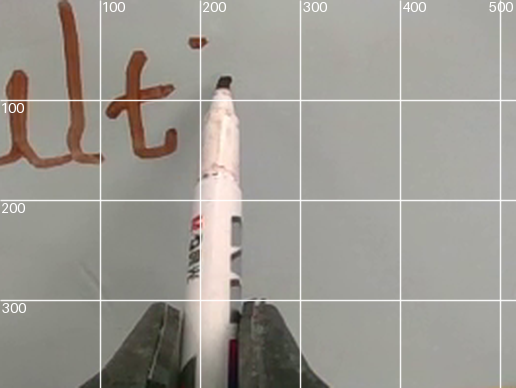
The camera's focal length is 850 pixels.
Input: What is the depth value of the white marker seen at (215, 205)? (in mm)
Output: ~157 mm.
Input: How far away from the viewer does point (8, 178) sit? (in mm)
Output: ~209 mm.
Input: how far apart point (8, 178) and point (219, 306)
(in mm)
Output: ~92 mm.
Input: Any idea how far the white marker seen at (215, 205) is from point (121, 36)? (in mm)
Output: ~53 mm.
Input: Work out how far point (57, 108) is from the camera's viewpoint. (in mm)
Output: ~198 mm.
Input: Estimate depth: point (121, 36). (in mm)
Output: ~188 mm.
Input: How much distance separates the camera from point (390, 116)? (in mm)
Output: ~209 mm.
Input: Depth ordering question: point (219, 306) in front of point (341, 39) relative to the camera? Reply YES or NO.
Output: YES.
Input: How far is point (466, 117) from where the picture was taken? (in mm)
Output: ~211 mm.
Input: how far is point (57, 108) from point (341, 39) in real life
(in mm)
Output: ~68 mm.
